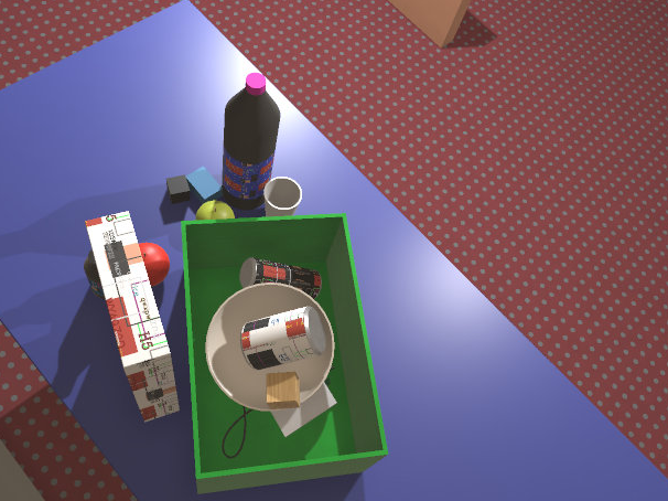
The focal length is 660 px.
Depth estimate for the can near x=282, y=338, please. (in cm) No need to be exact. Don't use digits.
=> Ninety-five centimetres.
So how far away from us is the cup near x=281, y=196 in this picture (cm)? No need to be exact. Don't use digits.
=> One hundred twenty-two centimetres.
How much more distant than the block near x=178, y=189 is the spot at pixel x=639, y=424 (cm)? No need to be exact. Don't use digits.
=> Ninety centimetres.
